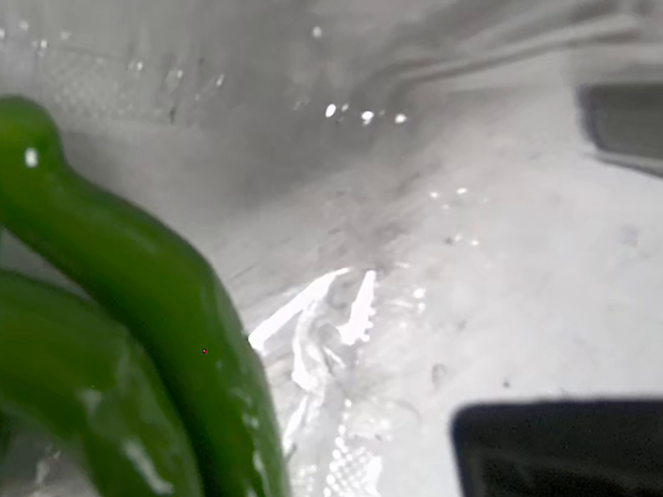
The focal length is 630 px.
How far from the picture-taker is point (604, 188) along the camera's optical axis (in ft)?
0.422

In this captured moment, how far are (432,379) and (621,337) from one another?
41 millimetres

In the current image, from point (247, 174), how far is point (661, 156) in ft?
0.263

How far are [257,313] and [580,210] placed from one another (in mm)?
63

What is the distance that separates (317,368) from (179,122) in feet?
0.157

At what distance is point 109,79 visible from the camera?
87 mm

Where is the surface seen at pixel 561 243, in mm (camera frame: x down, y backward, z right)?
(-1, -128, 41)

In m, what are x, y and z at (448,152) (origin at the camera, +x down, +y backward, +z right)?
(-0.016, -0.114, 0.019)

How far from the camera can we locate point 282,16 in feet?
0.314

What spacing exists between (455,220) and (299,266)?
3.0cm

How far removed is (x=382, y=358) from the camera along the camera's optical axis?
12.0 cm

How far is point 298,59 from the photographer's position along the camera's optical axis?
0.099 meters

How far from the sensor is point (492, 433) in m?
0.067

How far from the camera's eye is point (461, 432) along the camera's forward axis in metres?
0.071

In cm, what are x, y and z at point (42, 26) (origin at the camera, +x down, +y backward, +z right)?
(-2.9, -8.2, -4.1)

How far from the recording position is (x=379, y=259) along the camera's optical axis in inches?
4.49

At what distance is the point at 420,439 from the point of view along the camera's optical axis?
0.419 feet
